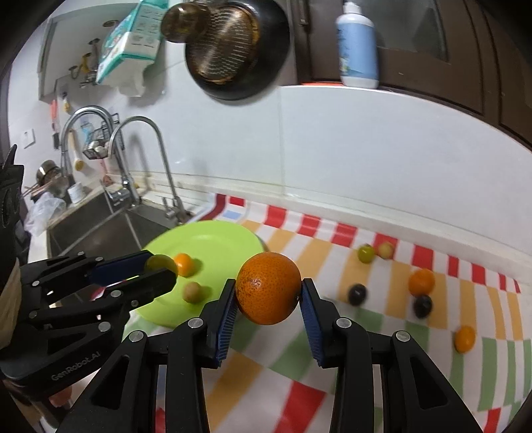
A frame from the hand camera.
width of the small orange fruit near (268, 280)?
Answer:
3.4cm
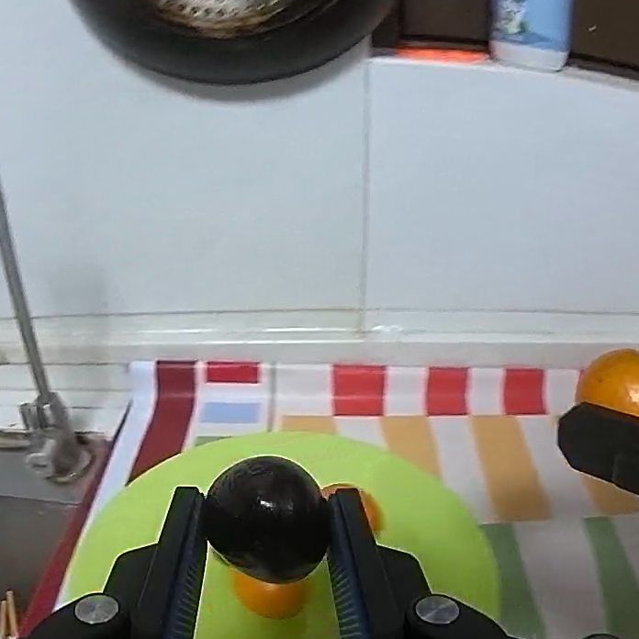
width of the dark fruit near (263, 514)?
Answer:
2.8cm
